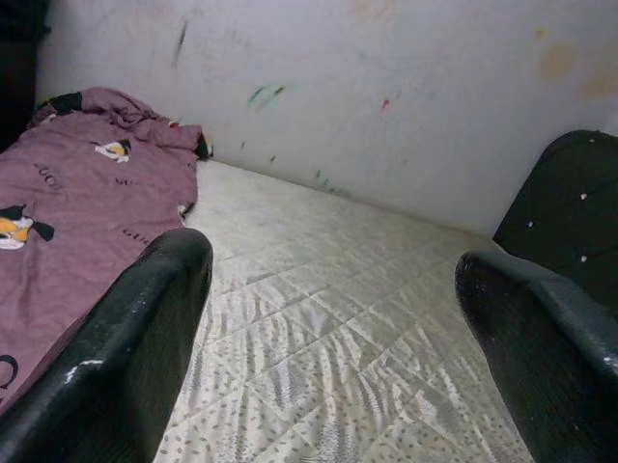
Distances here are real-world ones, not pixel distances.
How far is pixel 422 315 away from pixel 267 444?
1.719ft

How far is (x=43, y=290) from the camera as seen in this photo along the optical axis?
21.99 inches

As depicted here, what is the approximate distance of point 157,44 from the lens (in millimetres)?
1188

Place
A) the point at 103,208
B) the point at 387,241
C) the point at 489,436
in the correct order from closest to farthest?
the point at 489,436, the point at 103,208, the point at 387,241

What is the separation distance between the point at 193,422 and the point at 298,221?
717mm

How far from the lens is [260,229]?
3.326 ft

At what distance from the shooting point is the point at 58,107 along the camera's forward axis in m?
1.130

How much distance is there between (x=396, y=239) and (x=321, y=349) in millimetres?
677

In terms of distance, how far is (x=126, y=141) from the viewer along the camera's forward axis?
106.3 centimetres

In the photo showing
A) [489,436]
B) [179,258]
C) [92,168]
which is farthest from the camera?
[92,168]

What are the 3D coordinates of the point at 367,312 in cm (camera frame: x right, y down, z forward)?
(12.0, 17.2, 83.9)

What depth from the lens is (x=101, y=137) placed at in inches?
41.33

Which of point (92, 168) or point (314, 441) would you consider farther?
point (92, 168)

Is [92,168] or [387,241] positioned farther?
[387,241]

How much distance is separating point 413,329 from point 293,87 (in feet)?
2.884

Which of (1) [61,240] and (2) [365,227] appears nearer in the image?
(1) [61,240]

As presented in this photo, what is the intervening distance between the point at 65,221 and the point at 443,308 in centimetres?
85.4

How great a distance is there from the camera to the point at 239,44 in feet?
4.017

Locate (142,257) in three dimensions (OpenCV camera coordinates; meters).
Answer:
(-0.036, 0.005, 0.084)

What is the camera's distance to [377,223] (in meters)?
1.356

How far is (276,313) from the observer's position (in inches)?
28.75

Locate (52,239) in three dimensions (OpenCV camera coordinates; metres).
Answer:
(-0.440, 0.014, 0.663)

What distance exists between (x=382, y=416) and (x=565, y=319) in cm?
59.9
